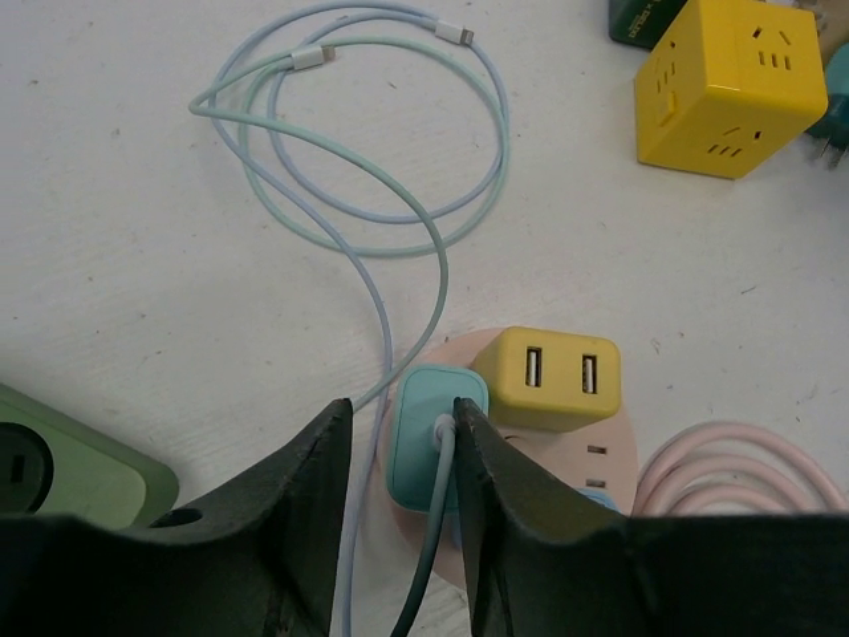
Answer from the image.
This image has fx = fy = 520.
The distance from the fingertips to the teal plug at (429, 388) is 9 mm.
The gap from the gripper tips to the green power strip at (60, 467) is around 122 mm.
